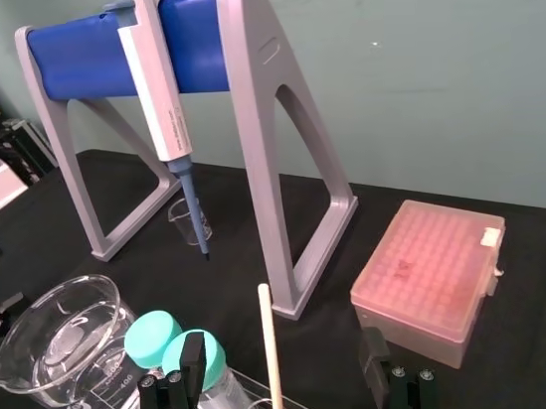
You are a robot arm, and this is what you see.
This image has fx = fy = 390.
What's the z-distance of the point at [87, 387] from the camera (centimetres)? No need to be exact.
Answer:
26 centimetres.
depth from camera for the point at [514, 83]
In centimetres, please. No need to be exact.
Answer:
59 centimetres.
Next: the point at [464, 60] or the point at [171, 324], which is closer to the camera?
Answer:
The point at [171, 324].
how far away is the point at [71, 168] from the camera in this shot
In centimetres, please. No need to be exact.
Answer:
45 centimetres.
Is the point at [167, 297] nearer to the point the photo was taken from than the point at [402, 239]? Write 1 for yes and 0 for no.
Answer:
0
